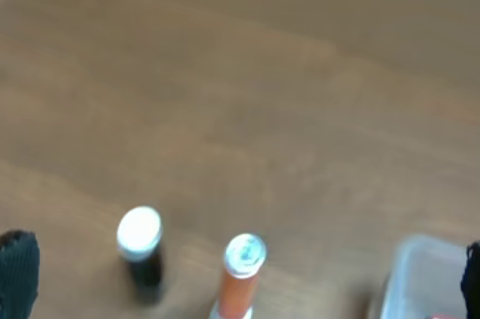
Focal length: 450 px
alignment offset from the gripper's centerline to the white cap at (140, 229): left: 8.2 cm and down: 16.1 cm
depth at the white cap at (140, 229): 33.3 cm
